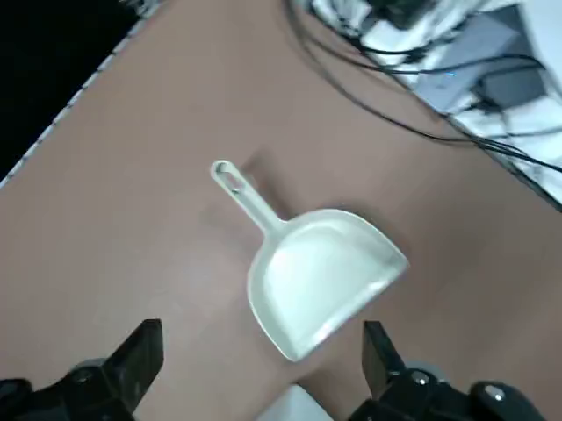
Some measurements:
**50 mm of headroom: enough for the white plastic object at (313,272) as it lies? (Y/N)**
Y.

